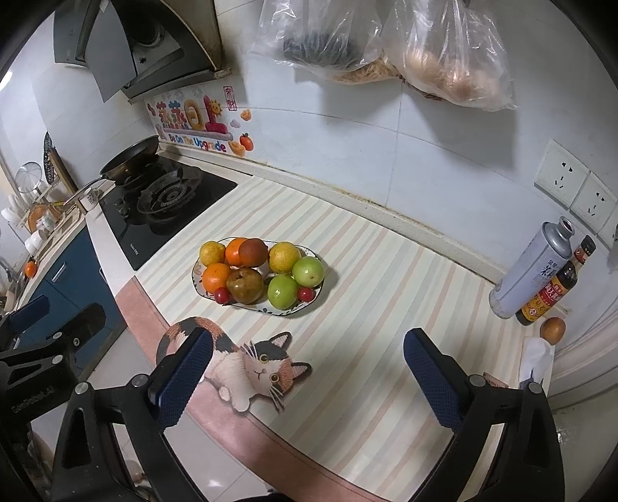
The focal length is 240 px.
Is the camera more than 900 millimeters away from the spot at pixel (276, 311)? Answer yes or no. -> no
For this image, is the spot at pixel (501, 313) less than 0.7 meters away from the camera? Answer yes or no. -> yes
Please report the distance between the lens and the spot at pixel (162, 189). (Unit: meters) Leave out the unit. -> 0.698
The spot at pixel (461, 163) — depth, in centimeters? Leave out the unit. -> 32.6
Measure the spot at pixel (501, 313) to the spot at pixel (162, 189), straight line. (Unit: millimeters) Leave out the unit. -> 1031
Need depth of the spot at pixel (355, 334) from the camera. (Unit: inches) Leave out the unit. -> 15.6
